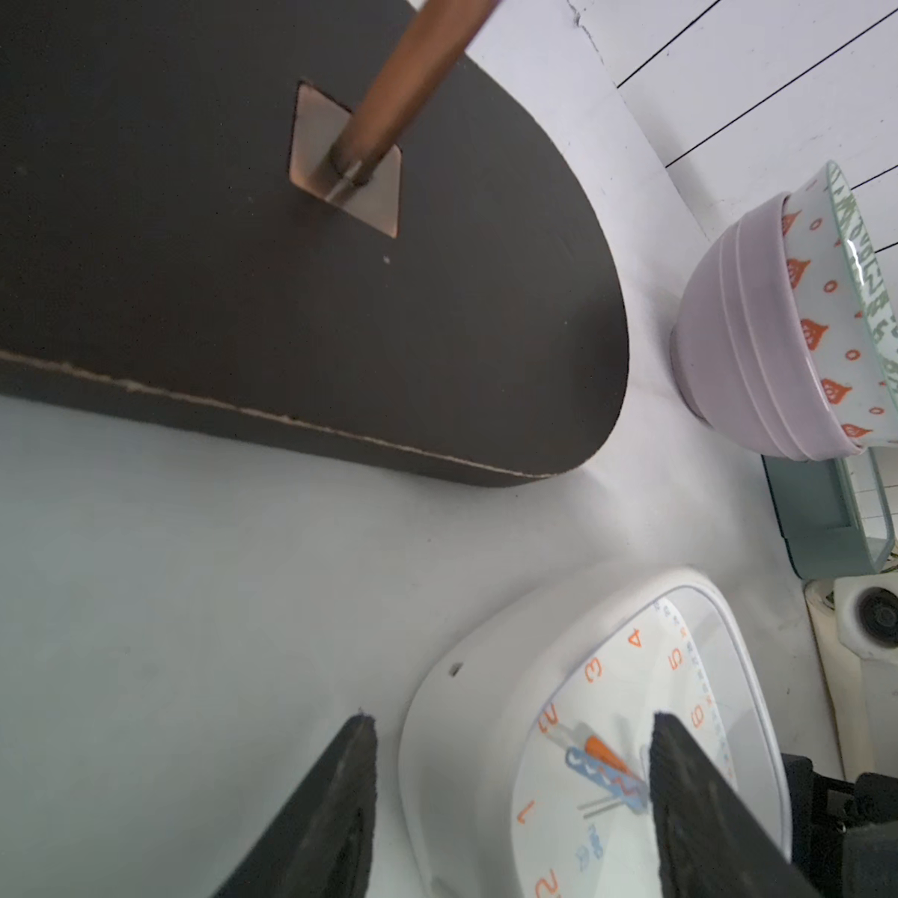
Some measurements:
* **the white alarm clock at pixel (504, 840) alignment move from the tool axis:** 0 mm to the right, 7 mm down
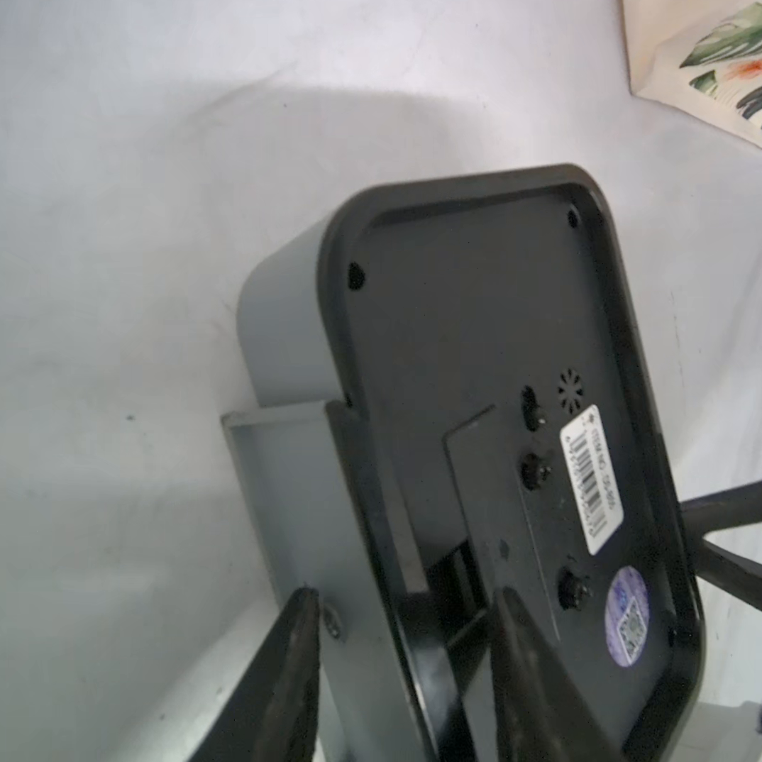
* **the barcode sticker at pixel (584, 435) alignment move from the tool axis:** 50 mm to the right, 10 mm up
